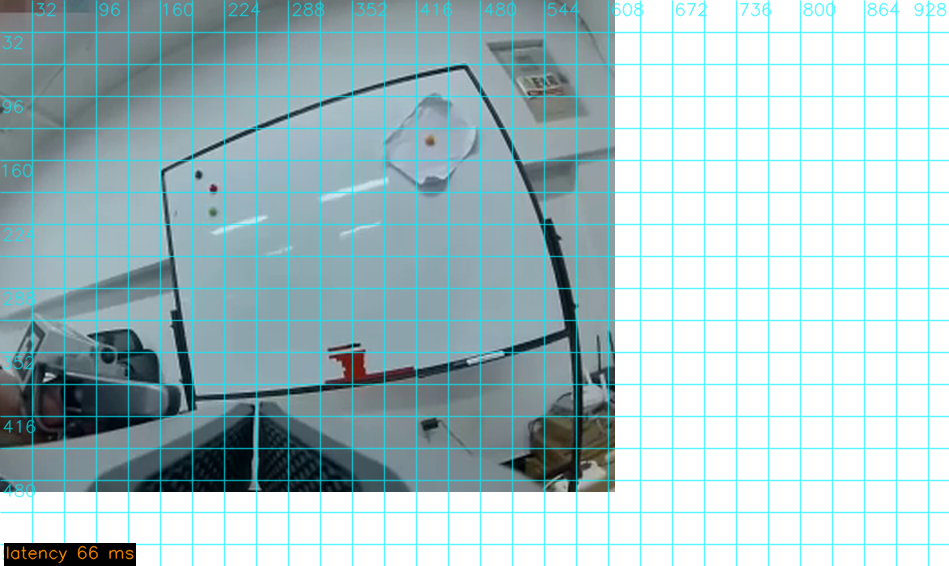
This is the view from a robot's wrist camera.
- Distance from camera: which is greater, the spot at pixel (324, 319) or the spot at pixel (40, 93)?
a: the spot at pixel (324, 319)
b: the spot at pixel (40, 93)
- b
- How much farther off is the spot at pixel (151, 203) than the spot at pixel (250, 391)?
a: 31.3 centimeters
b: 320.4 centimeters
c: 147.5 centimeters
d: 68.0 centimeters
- d
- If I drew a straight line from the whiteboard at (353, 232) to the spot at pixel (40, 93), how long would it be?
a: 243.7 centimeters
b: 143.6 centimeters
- a
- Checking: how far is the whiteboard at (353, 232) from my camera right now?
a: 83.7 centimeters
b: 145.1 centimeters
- a
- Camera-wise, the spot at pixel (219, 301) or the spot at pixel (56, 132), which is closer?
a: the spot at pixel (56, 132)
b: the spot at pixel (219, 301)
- b
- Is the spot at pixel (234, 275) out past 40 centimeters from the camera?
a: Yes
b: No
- a
